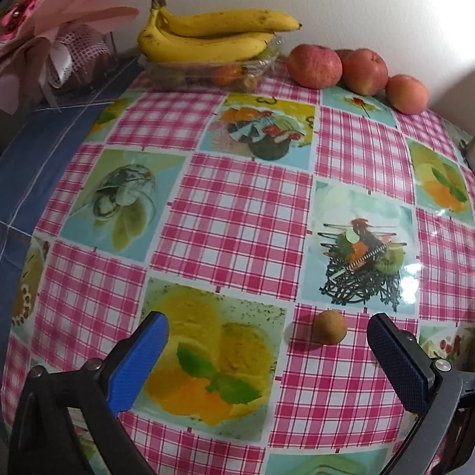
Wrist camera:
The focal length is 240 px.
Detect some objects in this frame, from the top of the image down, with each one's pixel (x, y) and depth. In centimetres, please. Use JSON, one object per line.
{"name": "red apple", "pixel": [312, 66], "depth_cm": 25.2}
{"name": "red apple", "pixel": [365, 72], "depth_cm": 26.1}
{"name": "orange fruit", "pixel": [224, 75], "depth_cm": 25.0}
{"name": "clear plastic fruit container", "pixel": [245, 76], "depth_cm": 24.9}
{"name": "small round brown fruit", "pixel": [249, 82], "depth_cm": 25.7}
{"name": "red apple", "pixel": [405, 93], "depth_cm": 26.4}
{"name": "small round brown fruit", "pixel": [329, 327], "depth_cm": 16.0}

